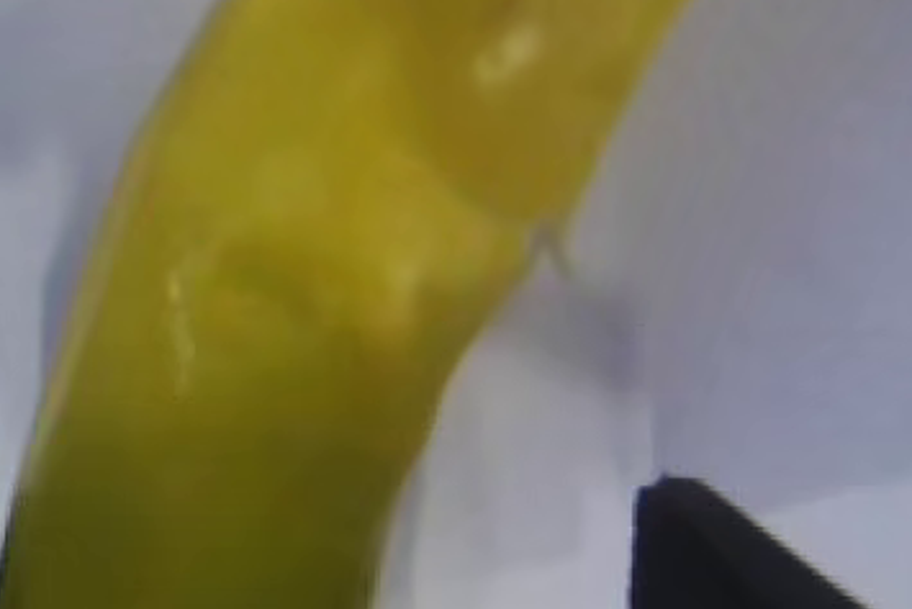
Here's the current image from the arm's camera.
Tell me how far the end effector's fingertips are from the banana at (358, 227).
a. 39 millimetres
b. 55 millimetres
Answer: a.
